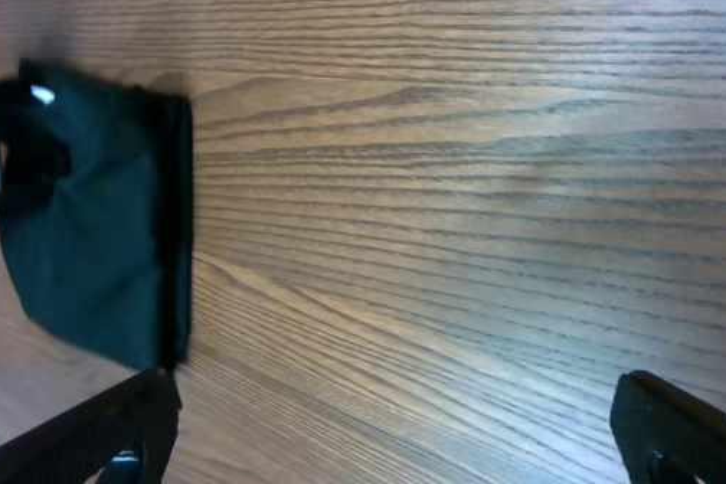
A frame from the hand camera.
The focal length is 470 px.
For the fingers to line up with the dark fabric at <97, 248>, the hand should shift 22 centimeters left.
The distance between the lens and the dark fabric at <97, 248> is 35 centimeters.
